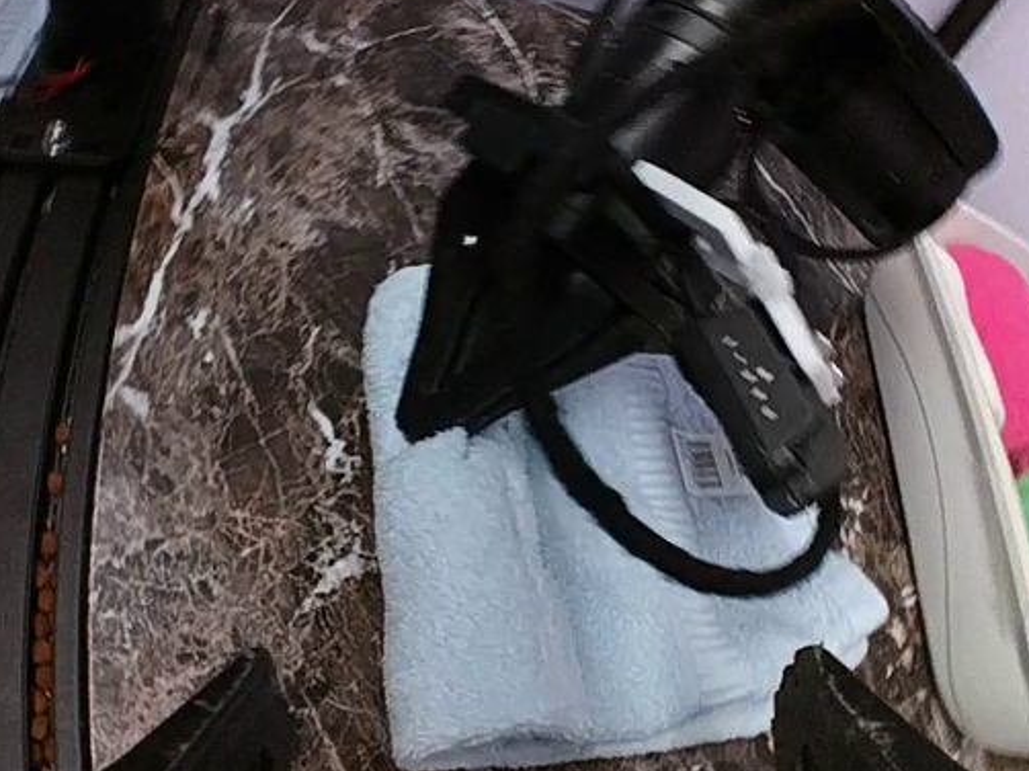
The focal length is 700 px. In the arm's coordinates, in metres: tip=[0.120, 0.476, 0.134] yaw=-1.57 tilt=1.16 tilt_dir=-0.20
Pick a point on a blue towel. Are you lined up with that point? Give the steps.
Blue towel: at (538, 646)
Where the gripper would land if lowered straight down: (393, 735)
Gap right in the image ≈ 0.034 m
Gap up in the image ≈ 0.025 m
Image right, in the arm's axes = (cos(yaw), sin(yaw)) = (cos(-1.57), sin(-1.57)) = (0.001, -1.000)
Image up, in the arm's axes = (-sin(yaw), cos(yaw)) = (1.000, 0.001)
Move = gap right × image right + gap up × image up = 0.034 × (0.001, -1.000) + 0.025 × (1.000, 0.001) = (0.025, -0.034) m
New position = tip + move = (0.120, 0.476) + (0.025, -0.034) = (0.145, 0.442) m
Length of the move = √(0.025² + (-0.034)²) = 0.042 m
Lined up (within 0.02 m)? 0.042 ≥ 0.02, so no
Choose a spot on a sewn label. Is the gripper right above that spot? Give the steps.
Sewn label: at (710, 468)
Where the gripper would land if lowered straight down: (393, 735)
Gap right in the image ≈ 0.126 m
Gap up in the image ≈ 0.113 m
Image right, in the arm's axes = (cos(yaw), sin(yaw)) = (cos(-1.57), sin(-1.57)) = (0.001, -1.000)
Image up, in the arm's axes = (-sin(yaw), cos(yaw)) = (1.000, 0.001)
Move = gap right × image right + gap up × image up = 0.126 × (0.001, -1.000) + 0.113 × (1.000, 0.001) = (0.113, -0.126) m
New position = tip + move = (0.120, 0.476) + (0.113, -0.126) = (0.233, 0.350) m
Length of the move = √(0.113² + (-0.126)²) = 0.169 m
Lined up (within 0.02 m)? 0.169 ≥ 0.02, so no
